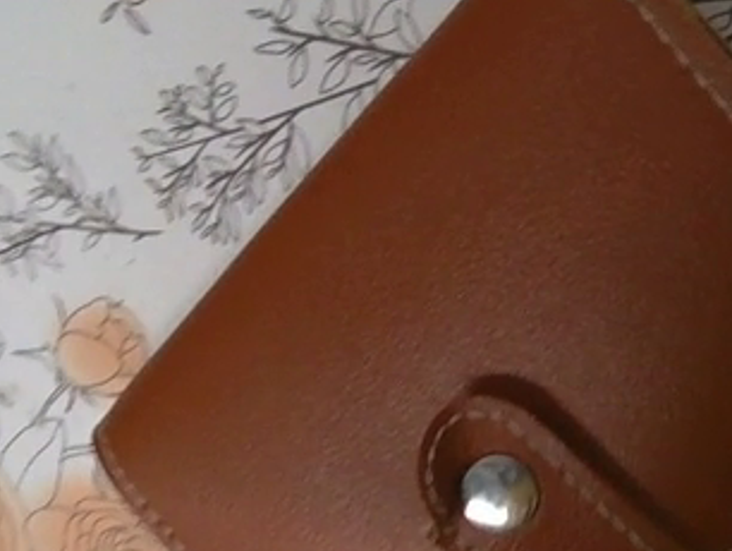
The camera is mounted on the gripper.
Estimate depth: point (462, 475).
11.4 cm

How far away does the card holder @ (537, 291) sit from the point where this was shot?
10.9 cm

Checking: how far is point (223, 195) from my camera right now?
14.7 cm

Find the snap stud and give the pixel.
(493, 494)

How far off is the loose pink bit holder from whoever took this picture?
I can't answer that: there isn't a loose pink bit holder in the photo.

